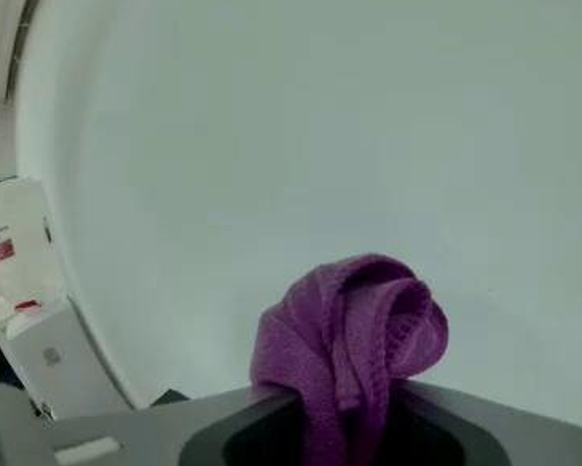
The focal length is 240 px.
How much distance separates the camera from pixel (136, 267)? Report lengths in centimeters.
It's about 27.5 centimeters away.
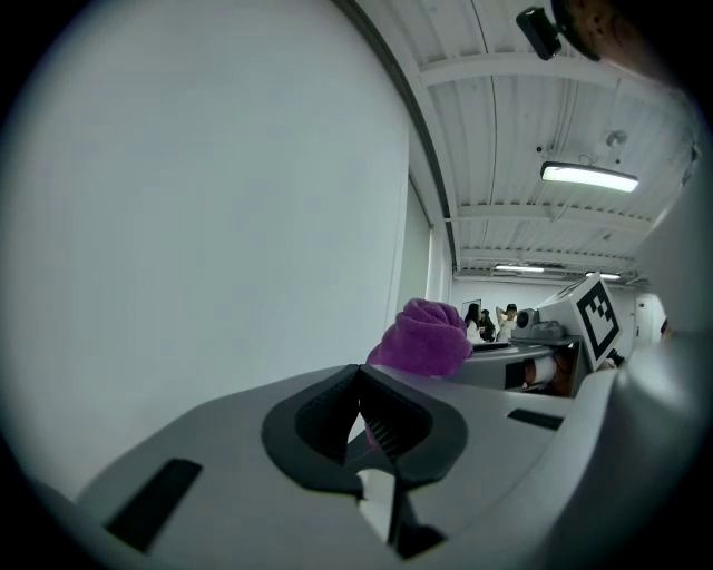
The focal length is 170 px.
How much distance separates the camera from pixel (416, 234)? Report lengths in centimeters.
It's about 170.2 centimeters away.
